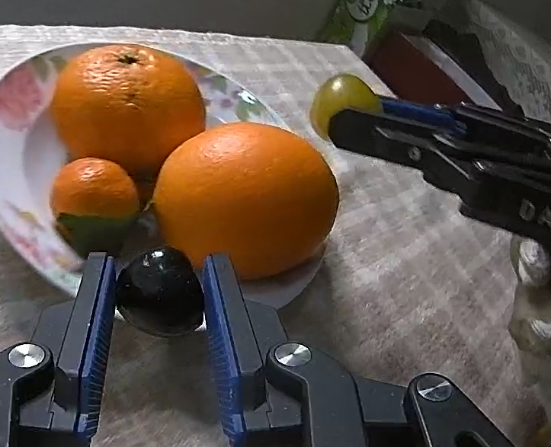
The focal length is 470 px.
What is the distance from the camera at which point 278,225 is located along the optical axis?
17.8cm

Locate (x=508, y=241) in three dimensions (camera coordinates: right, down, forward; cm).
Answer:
(21.8, 2.4, 39.7)

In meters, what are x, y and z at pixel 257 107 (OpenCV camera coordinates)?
(-0.010, -0.070, 0.279)

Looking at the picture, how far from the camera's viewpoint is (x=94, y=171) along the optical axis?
17.3cm

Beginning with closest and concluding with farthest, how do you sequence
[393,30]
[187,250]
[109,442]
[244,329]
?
[244,329] < [109,442] < [187,250] < [393,30]

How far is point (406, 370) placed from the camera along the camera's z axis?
247 millimetres

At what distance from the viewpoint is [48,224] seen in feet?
0.57

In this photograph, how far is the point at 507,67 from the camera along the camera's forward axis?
3.684 ft

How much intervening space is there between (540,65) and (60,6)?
114.5cm

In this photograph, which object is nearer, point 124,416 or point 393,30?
point 124,416

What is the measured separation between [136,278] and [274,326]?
4.1cm

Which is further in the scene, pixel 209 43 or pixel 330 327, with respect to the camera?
pixel 209 43

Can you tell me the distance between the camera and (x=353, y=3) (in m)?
0.88

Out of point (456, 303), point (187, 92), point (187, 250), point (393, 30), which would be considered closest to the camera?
point (187, 250)

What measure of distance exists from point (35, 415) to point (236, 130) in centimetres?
13.9

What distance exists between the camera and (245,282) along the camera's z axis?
198 millimetres

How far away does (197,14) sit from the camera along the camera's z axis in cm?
71.2

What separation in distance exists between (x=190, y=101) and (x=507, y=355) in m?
0.28

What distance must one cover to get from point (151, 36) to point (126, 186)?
0.681 ft

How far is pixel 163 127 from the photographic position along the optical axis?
0.19 meters

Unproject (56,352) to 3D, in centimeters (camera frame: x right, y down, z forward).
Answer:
(-4.0, 2.6, 8.1)

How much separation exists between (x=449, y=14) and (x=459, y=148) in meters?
1.22

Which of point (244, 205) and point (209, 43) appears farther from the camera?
point (209, 43)
